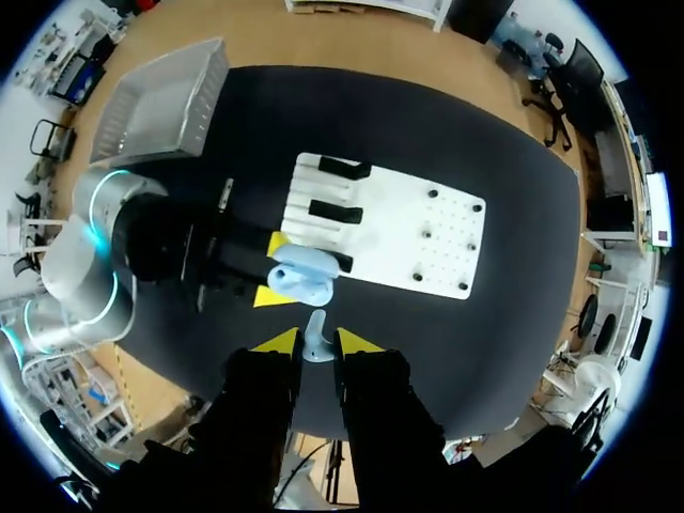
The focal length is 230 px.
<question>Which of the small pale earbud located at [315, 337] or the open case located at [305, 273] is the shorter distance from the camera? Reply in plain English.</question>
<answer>Of the open case located at [305, 273] and the small pale earbud located at [315, 337], the one nearer the lens is the small pale earbud.</answer>
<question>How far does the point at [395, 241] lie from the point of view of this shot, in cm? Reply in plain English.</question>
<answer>The range from the camera to the point at [395, 241] is 30.1 cm.</answer>
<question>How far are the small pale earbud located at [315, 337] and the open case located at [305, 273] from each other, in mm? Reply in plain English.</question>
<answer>The distance separating the small pale earbud located at [315, 337] and the open case located at [305, 273] is roughly 67 mm.</answer>
